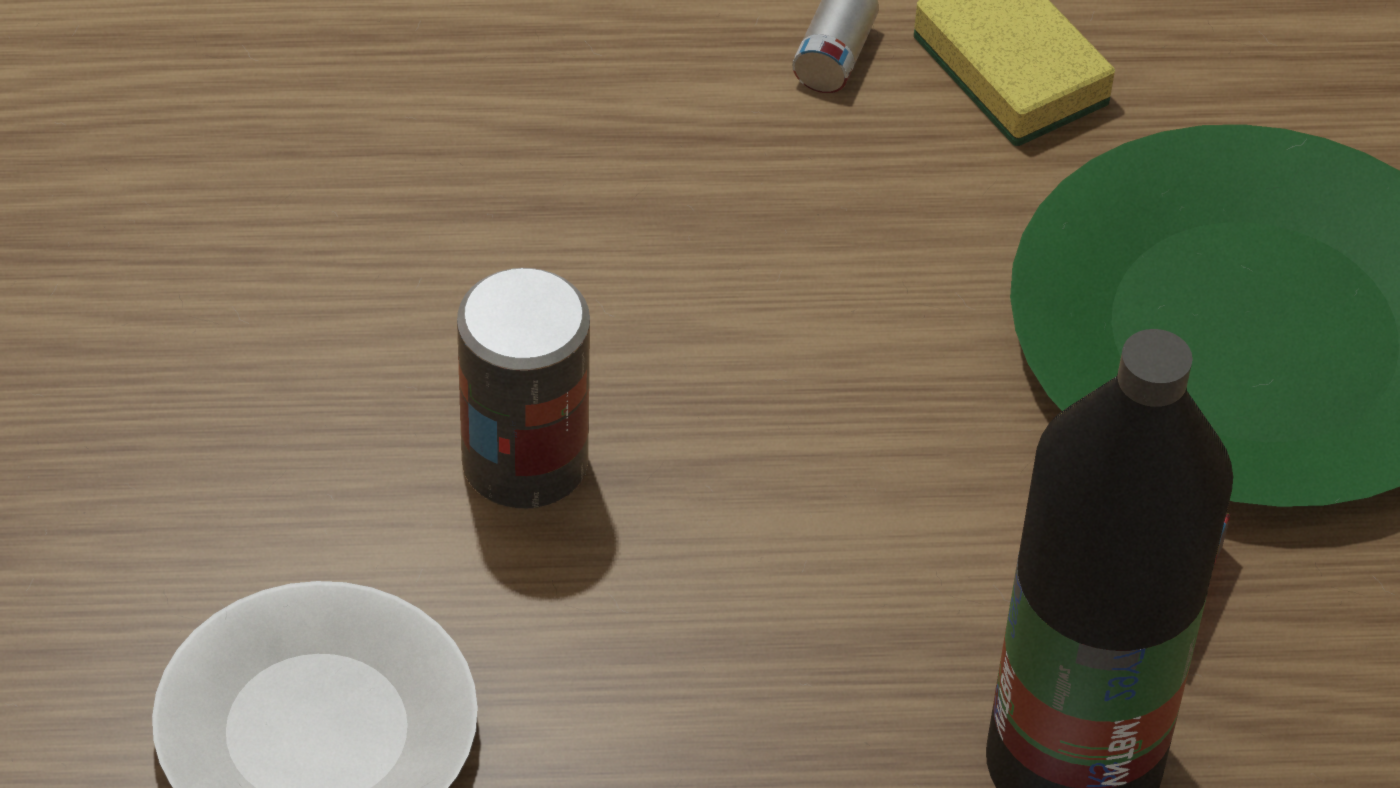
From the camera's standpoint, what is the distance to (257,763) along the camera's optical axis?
1.74 metres

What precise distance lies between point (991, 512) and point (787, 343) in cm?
15.3

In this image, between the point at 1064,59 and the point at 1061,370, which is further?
the point at 1064,59

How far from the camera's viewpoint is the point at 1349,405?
1.90 m

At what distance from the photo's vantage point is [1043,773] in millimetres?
1704

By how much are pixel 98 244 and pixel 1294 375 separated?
65.3 cm

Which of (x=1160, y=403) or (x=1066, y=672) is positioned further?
(x=1066, y=672)

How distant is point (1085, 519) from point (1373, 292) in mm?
460

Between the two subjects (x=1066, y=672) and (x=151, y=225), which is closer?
(x=1066, y=672)

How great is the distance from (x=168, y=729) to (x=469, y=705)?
0.15m

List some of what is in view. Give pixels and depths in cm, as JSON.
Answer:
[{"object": "plate", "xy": [1240, 290], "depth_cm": 195.3}]

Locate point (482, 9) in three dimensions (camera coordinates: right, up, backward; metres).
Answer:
(-0.127, 0.224, -2.076)

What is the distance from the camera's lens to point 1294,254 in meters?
1.97

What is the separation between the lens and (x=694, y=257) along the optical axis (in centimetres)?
196.1

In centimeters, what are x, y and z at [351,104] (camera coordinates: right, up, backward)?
(-19.8, 16.4, -202.5)

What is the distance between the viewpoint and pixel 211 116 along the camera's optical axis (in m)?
2.02

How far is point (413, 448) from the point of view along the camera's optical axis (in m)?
1.87

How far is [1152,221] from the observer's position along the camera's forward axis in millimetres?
1978
